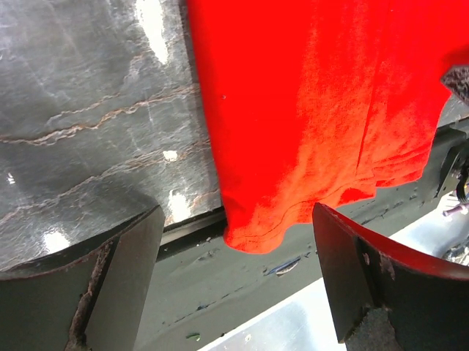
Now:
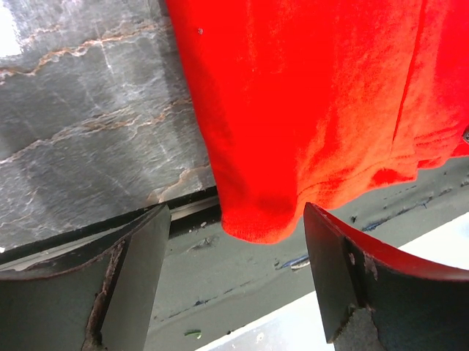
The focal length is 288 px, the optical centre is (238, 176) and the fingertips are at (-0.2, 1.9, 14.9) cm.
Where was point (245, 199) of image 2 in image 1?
[245, 217]
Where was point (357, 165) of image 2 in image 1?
[330, 187]
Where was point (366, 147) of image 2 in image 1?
[337, 172]
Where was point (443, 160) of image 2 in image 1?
[397, 181]
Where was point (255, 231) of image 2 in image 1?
[252, 243]
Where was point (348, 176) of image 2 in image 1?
[323, 196]
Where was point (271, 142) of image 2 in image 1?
[266, 173]
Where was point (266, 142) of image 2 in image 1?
[263, 172]
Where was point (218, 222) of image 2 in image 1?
[220, 237]
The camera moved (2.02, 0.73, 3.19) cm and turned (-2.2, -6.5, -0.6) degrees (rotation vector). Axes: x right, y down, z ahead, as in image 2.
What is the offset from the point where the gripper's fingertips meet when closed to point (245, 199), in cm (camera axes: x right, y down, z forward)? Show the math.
Same point in image 1: (245, 217)
Lens distortion: small
Without the rotation = (245, 217) rotated by (2.2, 6.5, 0.6) degrees = (277, 206)
Disparity in x = 277 − 245 = 32 px
Pixels from centre = 277 − 238 = 39 px
Depth = (focal length × move right − pixels from centre × move ahead) / disparity = (288 × 2.02 − 39 × 3.19) / 32 = (581.76 − 124.41) / 32 = 457.35 / 32 = 14.3 cm
Right of the camera = (x − centre x) × depth / focal length = (245 − 238) × 14.3 / 288 = 0.3 cm
Down from the camera = (y − centre y) × depth / focal length = (199 − 176) × 14.3 / 288 = 1.1 cm
Offset = (right, down, depth) − fingertips = (0.3, 1.1, 14.3) − (-0.2, 1.9, 14.9) = (0.5, -0.8, -0.6) cm
Between the fingers? yes
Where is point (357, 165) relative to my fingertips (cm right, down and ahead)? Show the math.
Same point in image 1: (330, 187)
Lens distortion: small
Without the rotation = (330, 187) rotated by (2.2, 6.5, 0.6) degrees = (367, 177)
Disparity in y = 177 − 165 = 12 px
Pixels from centre = 177 − 176 = 1 px
Depth = (focal length × move down − pixels from centre × move ahead) / disparity = (288 × 0.73 − 1 × 3.19) / 12 = (210.24 − 3.19) / 12 = 207.05 / 12 = 17.3 cm
Right of the camera = (x − centre x) × depth / focal length = (357 − 238) × 17.3 / 288 = 7.1 cm
Down from the camera = (y − centre y) × depth / focal length = (165 − 176) × 17.3 / 288 = -0.7 cm
Offset = (right, down, depth) − fingertips = (7.1, -0.7, 17.3) − (-0.2, 1.9, 14.9) = (7.3, -2.6, 2.4) cm
Between the fingers? no
